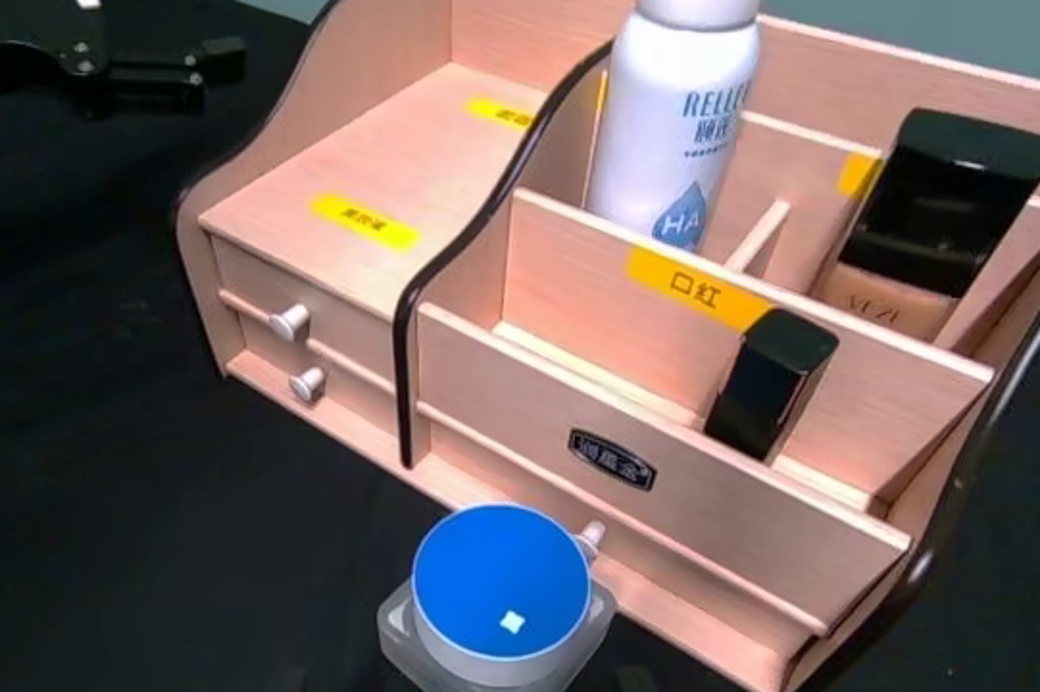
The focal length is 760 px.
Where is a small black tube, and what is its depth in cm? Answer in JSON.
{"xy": [767, 379], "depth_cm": 19.5}
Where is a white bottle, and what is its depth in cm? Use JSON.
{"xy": [677, 106], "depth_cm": 22.4}
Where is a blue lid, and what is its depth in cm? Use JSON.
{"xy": [504, 598], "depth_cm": 23.3}
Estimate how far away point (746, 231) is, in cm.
28.4
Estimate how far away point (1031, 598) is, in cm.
28.0
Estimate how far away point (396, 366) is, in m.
0.271
